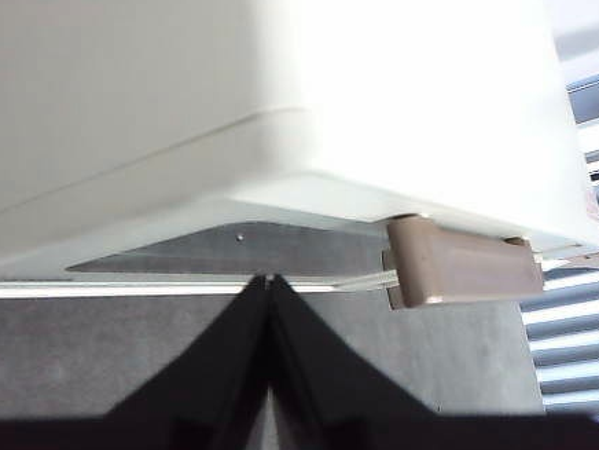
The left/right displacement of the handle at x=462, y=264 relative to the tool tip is 6.4 cm right.
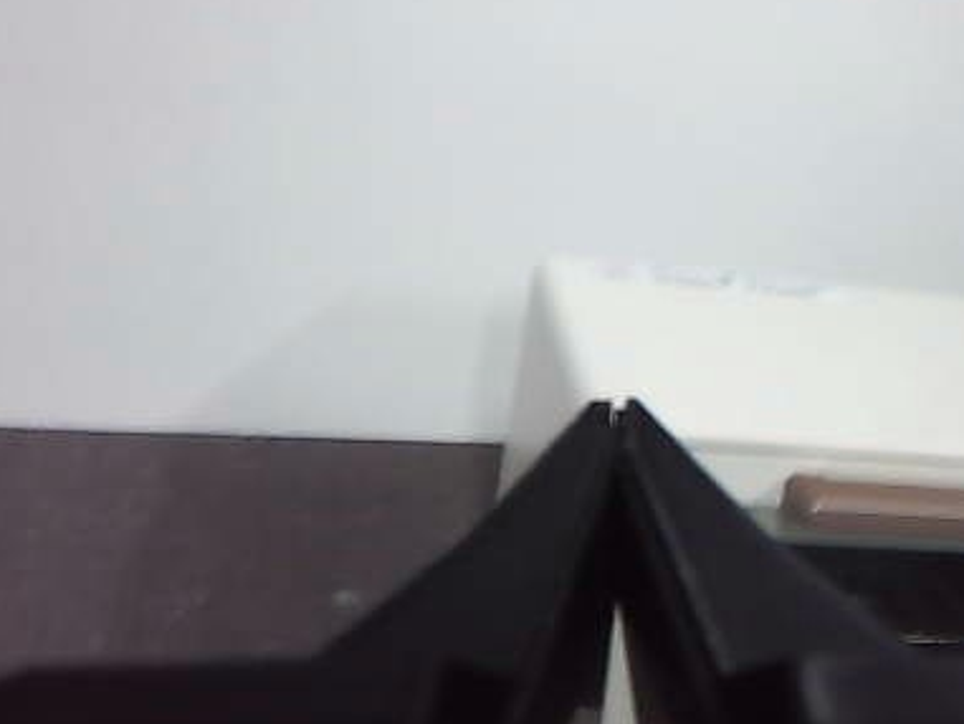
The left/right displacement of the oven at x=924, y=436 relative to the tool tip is 13.1 cm right.
